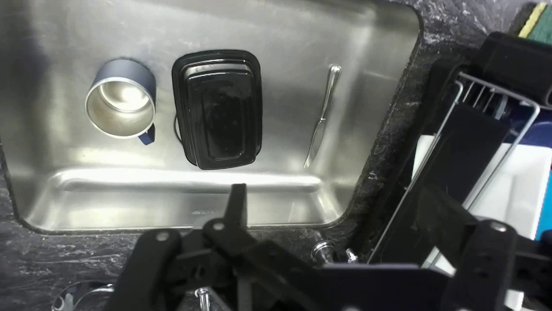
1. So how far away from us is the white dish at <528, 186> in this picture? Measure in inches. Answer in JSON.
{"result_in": 13.9}
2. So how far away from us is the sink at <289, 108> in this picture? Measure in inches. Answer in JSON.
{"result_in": 23.8}
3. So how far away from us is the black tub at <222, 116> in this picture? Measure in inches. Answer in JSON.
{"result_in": 20.8}
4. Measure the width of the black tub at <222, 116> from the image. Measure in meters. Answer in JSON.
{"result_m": 0.149}
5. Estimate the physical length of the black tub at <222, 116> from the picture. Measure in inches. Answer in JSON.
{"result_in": 8.4}
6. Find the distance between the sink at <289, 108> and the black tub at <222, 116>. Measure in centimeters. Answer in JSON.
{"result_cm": 14.0}
